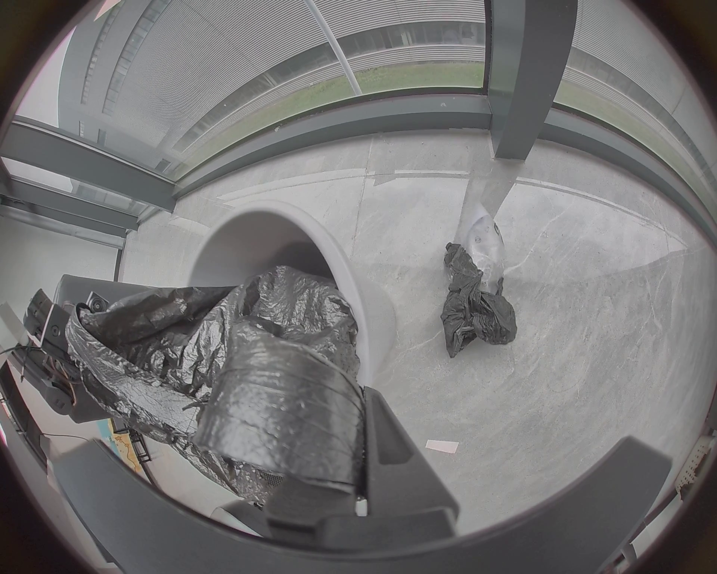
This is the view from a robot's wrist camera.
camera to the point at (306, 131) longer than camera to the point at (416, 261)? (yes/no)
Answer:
Yes.
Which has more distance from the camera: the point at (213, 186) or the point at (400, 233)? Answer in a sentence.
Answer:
Of the point at (400, 233) and the point at (213, 186), the camera is farther from the point at (213, 186).
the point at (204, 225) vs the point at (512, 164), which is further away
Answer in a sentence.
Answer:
Of the point at (204, 225) and the point at (512, 164), the more remote from the camera is the point at (204, 225).
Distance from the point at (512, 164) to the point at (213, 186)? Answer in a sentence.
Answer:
In the real scene, the point at (213, 186) and the point at (512, 164) are separated by 97.7 cm, point to point.
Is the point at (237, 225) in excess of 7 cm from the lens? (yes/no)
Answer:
Yes.
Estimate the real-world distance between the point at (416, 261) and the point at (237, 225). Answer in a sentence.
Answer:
The distance separating the point at (416, 261) and the point at (237, 225) is roughly 27.2 cm.
